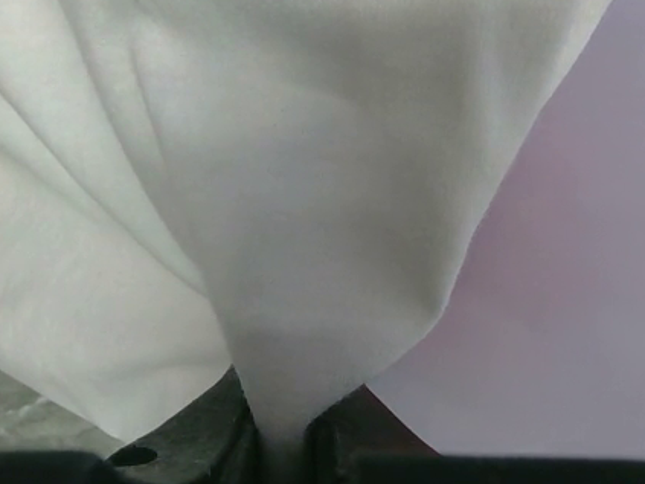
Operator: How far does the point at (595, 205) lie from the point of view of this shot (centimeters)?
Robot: 36.4 cm
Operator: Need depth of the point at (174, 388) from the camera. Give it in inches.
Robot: 7.6 in
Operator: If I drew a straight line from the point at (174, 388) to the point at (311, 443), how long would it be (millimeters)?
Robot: 126 mm
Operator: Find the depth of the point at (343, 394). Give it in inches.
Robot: 3.9 in
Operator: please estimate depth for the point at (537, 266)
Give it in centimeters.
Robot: 39.3 cm
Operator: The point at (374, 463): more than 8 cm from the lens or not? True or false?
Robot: false
